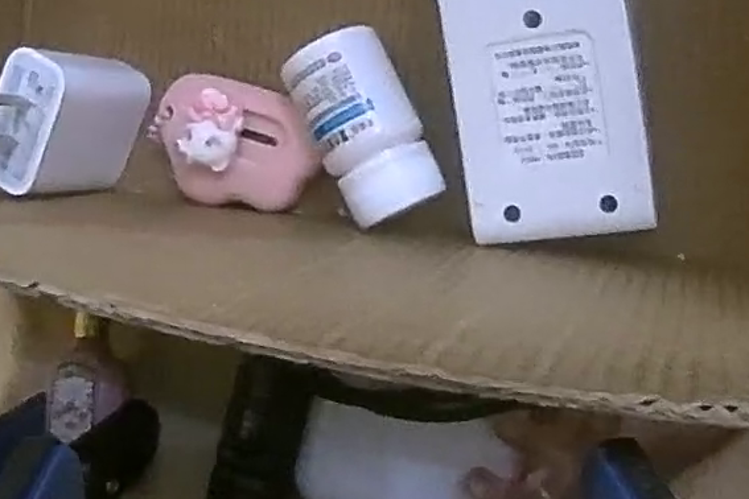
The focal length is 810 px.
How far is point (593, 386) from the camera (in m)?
0.106
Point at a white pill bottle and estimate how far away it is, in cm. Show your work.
Position in the image: (363, 128)
Edge pixels: (322, 36), (404, 214)
Span in pixels = sqrt((404 - 322)^2 + (214 - 36)^2) = 196 px
Physical span ≈ 4.8 cm
Distance from the camera = focal length * physical span / span in pixels = 810 * 4.8 / 196 = 19.8 cm
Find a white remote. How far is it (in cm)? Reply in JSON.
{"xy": [534, 9], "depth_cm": 17.6}
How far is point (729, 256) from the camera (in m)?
0.174
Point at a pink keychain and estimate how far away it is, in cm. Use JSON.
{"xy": [230, 143], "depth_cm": 21.8}
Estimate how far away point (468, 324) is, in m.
0.134
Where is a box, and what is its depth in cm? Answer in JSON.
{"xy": [474, 326], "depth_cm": 13.2}
